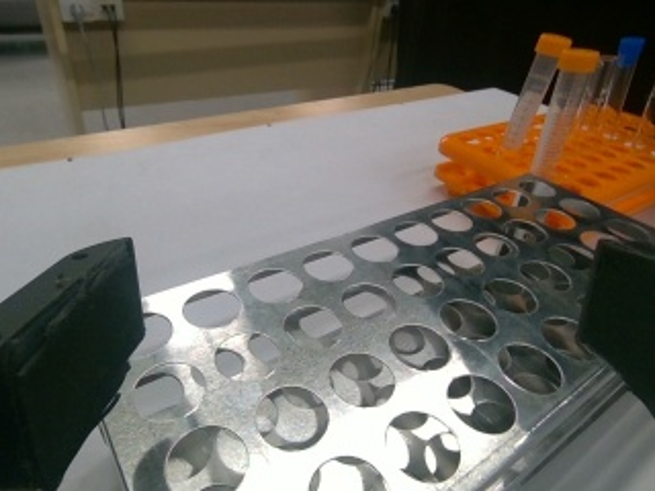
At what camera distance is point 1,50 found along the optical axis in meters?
3.277

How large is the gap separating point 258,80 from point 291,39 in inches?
7.55

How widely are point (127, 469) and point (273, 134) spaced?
40.3 cm

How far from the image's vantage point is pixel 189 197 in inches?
13.40

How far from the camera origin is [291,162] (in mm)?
410

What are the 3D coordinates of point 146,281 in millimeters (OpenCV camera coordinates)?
(-107, 21, 257)

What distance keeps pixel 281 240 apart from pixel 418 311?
169 millimetres

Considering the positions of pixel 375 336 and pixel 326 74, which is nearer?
pixel 375 336

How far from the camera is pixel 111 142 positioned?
1.501ft

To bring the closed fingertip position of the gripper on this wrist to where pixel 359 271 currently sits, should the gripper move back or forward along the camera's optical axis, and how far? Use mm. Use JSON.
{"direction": "forward", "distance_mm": 52}

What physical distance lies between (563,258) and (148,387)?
0.164 metres

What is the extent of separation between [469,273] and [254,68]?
1.643 m

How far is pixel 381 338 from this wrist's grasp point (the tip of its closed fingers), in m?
0.036

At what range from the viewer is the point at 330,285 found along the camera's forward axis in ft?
0.516

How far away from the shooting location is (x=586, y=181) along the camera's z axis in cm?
32.3

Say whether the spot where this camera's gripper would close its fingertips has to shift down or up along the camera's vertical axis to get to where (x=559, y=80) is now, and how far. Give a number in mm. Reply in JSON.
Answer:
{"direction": "up", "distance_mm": 110}

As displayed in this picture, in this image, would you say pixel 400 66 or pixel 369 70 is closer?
pixel 400 66

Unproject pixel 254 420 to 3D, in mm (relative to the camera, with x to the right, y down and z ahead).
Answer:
(-18, 44, 111)

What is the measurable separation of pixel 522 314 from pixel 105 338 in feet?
0.435

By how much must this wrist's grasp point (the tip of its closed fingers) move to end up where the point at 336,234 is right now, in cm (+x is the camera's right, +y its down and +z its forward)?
(0.0, -1.4, 20.5)

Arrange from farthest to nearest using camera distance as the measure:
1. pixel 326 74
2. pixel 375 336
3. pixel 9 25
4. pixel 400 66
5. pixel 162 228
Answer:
pixel 9 25 → pixel 326 74 → pixel 400 66 → pixel 162 228 → pixel 375 336

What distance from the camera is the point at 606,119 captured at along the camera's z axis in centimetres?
40.9

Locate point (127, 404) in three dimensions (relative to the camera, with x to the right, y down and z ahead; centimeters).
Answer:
(-5.1, 4.1, 11.2)

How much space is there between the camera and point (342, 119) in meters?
0.517

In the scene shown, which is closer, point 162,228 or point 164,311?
point 164,311

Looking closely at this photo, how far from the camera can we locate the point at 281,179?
1.248ft

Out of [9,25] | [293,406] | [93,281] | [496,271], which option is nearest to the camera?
[93,281]
